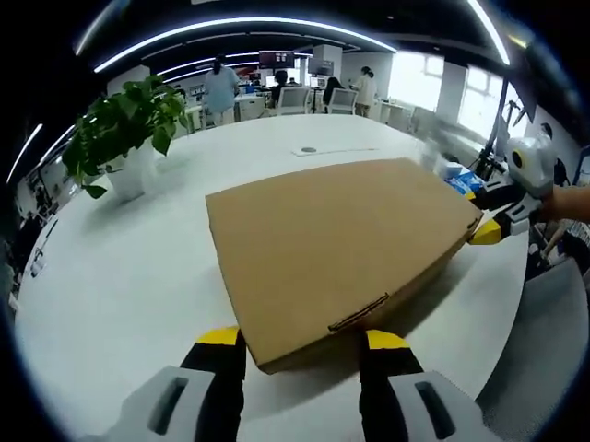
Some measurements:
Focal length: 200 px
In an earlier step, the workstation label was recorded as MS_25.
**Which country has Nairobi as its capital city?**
Kenya

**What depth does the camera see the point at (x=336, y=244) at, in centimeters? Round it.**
It's roughly 12 cm from the lens.

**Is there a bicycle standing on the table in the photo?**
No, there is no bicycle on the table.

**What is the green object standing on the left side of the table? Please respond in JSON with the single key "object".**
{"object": "potted plant"}

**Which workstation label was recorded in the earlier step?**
MS_25

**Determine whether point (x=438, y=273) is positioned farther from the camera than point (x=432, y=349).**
yep

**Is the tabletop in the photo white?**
Yes, the tabletop is white.

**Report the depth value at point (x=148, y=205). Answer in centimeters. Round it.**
Looks like 31 cm.

